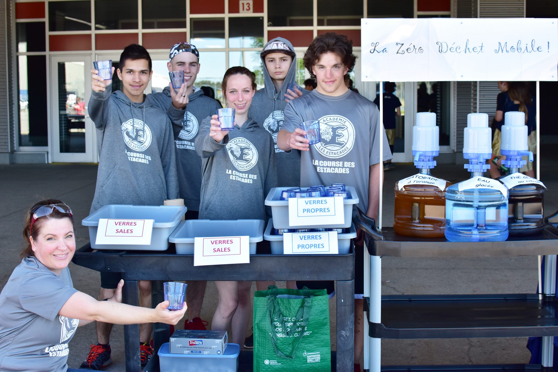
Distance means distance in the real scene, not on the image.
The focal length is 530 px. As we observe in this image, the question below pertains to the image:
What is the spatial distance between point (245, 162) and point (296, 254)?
2.45 feet

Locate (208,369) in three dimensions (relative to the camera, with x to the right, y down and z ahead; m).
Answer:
(-0.36, 0.94, 2.70)

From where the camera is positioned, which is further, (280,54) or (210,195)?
(280,54)

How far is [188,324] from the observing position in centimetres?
328

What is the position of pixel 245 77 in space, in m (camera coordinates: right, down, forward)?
(-0.19, -0.60, 2.93)

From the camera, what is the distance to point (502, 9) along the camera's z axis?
35.0 ft

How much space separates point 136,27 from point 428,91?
6.93m

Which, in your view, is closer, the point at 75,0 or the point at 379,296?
the point at 379,296

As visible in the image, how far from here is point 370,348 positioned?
2586 millimetres

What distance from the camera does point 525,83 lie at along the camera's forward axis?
22.6 ft

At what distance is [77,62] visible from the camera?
40.9ft

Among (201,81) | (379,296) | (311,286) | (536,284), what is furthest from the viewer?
(201,81)

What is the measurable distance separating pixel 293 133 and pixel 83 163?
11319mm

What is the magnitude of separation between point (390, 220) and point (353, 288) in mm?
4578

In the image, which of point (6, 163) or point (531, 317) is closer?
point (531, 317)

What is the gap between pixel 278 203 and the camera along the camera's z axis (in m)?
2.33

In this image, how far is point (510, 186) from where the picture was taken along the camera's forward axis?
2.50 metres

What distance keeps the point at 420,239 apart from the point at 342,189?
43 cm

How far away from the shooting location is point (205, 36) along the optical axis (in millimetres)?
12109

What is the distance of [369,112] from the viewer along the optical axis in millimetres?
2947

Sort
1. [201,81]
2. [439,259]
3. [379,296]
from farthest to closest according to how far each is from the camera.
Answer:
1. [201,81]
2. [439,259]
3. [379,296]

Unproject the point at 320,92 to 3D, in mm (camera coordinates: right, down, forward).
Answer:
(234, -522, 2953)

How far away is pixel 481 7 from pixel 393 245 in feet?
32.2
